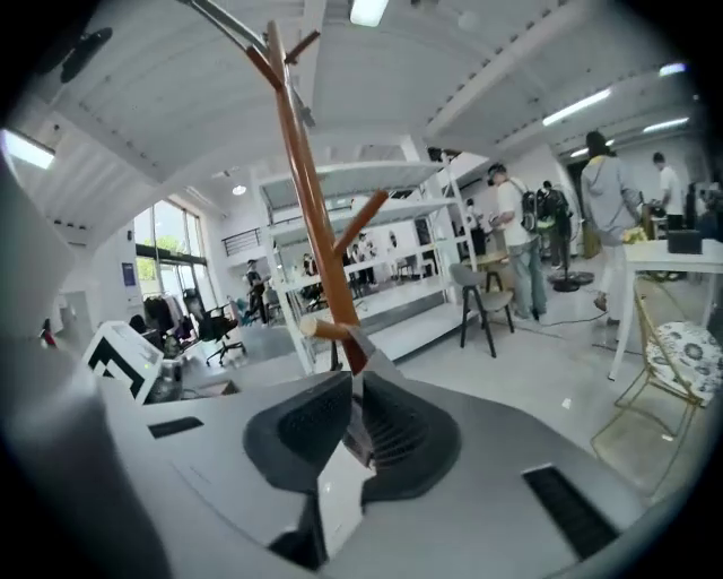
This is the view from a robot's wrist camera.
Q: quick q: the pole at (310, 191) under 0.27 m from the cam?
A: Yes.
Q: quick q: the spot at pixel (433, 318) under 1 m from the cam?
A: No.
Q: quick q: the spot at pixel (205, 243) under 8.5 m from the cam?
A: Yes.
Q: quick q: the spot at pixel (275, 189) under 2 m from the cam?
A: Yes.
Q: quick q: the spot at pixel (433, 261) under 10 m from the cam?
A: Yes.
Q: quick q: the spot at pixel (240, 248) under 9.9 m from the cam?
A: Yes.
